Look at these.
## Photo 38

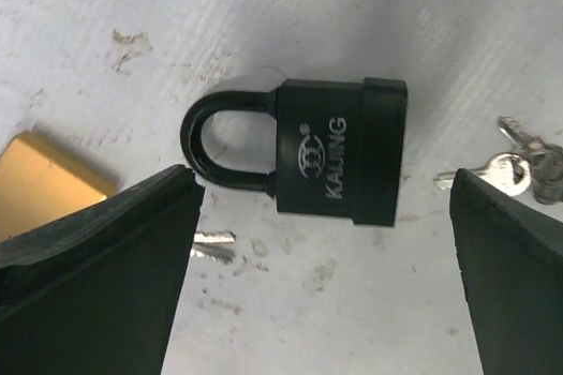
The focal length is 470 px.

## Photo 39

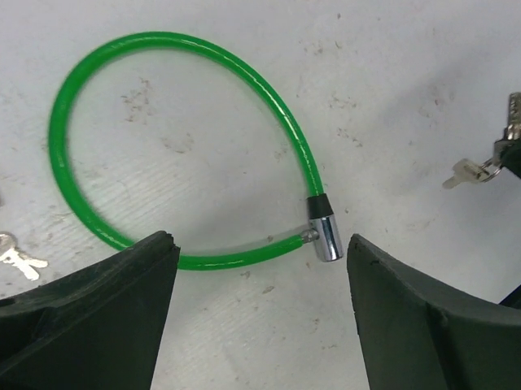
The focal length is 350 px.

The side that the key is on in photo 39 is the left.
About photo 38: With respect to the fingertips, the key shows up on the right side of the frame.
